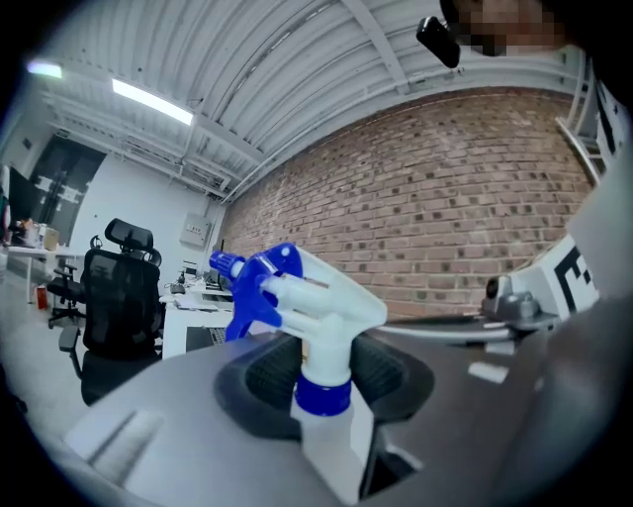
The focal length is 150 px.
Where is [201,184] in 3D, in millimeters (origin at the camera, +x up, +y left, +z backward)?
(1216, 2082, -2144)

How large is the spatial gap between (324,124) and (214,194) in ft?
8.238

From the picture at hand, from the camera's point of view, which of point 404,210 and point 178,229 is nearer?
point 404,210

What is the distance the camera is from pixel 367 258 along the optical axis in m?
0.695

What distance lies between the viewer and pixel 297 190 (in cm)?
123.8

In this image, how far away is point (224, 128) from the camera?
1.370m

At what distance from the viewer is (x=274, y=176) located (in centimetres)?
164.2

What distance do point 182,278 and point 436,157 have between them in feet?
8.061

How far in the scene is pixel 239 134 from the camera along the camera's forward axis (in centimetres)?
151.8

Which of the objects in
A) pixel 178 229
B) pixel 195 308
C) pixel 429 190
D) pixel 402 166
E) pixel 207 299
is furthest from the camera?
pixel 178 229

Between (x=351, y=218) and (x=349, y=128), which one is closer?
(x=351, y=218)

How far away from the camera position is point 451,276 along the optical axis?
45.4 centimetres

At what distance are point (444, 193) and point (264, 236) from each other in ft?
4.479

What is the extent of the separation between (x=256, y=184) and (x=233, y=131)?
798 mm

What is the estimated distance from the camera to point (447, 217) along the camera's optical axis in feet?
1.671

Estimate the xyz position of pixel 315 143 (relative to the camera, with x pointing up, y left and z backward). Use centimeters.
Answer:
(111.1, 2.5, -131.7)

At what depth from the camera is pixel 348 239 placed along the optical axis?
794 millimetres
